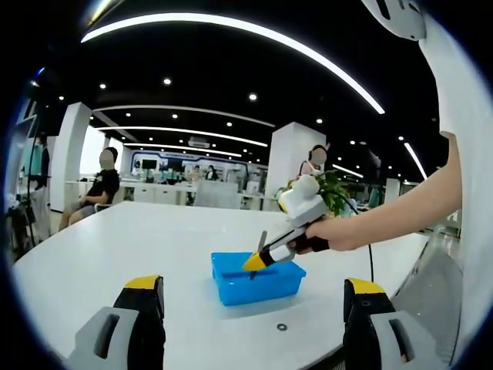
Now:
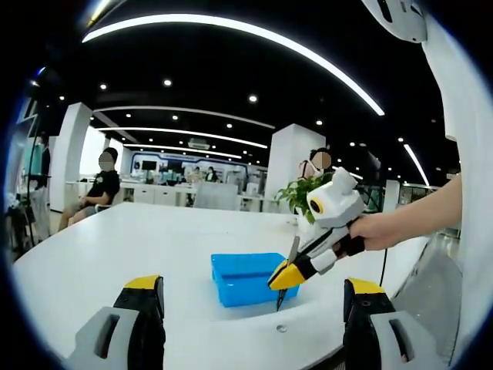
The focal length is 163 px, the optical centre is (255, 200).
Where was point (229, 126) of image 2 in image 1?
[229, 124]
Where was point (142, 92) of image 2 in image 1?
[142, 91]
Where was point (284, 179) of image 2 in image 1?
[284, 178]
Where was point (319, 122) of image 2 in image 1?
[319, 121]
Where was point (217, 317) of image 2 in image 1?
[217, 315]
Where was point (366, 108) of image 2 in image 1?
[366, 106]
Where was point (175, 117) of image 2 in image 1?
[175, 116]
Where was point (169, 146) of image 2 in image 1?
[169, 144]
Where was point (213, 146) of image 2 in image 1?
[213, 145]
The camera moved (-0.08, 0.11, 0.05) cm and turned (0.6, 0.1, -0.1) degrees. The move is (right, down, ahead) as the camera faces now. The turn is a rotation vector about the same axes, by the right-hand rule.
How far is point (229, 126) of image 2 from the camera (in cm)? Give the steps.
Same point in image 1: (229, 124)
Lens distortion: too large to triangulate
Depth ≈ 413.3 cm
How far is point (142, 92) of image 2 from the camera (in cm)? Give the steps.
Same point in image 1: (142, 91)
Lens distortion: too large to triangulate
Depth ≈ 217.1 cm
